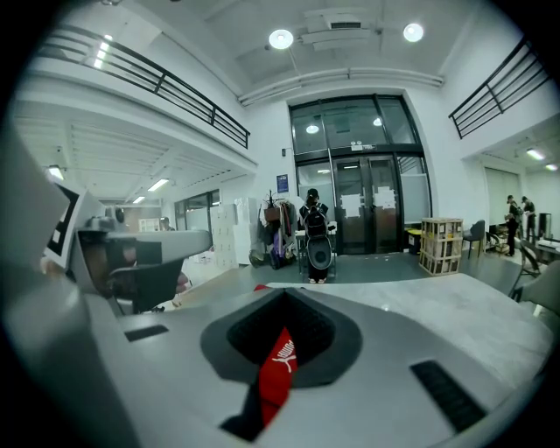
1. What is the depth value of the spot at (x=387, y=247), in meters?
2.743 m
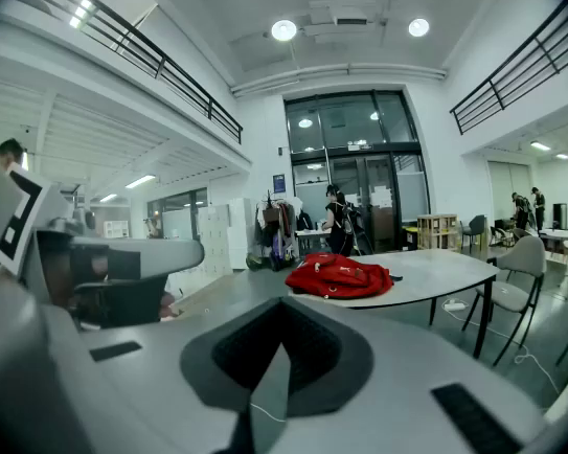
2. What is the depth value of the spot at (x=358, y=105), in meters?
3.465 m
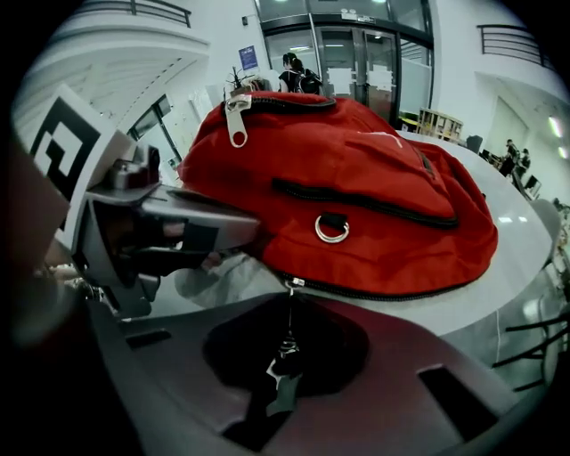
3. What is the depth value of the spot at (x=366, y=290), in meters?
0.097 m
